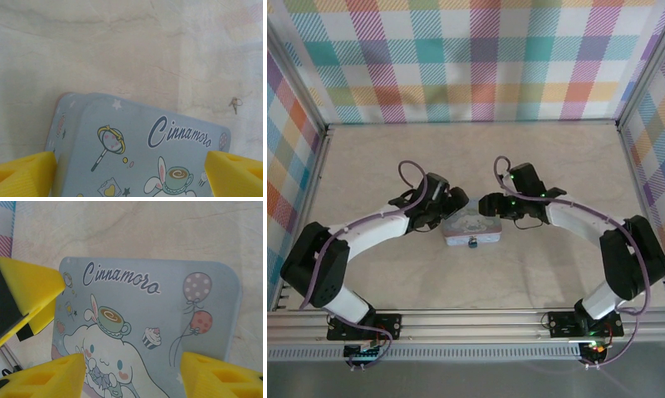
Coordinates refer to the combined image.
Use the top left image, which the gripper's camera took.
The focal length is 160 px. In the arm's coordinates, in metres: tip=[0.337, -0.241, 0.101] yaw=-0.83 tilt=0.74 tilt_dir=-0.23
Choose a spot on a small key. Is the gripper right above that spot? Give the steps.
Small key: pixel (235, 105)
Where the gripper would land: (126, 157)
Offset right in the picture ≈ 0.335 m
Offset up in the picture ≈ 0.004 m
Picture right, in the arm's axes = (cos(yaw), sin(yaw)) = (cos(-0.83), sin(-0.83)) = (0.675, -0.738)
Picture up, in the arm's axes = (-sin(yaw), cos(yaw)) = (0.738, 0.675)
Move = offset right × picture right + offset up × picture up = 0.335 × (0.675, -0.738) + 0.004 × (0.738, 0.675) = (0.229, -0.245) m
Goal = tip + move = (0.337, -0.241) + (0.229, -0.245) = (0.566, -0.486) m
Length of the move = √(0.229² + (-0.245)²) = 0.335 m
Lined up (within 0.02 m)? 0.335 ≥ 0.02, so no
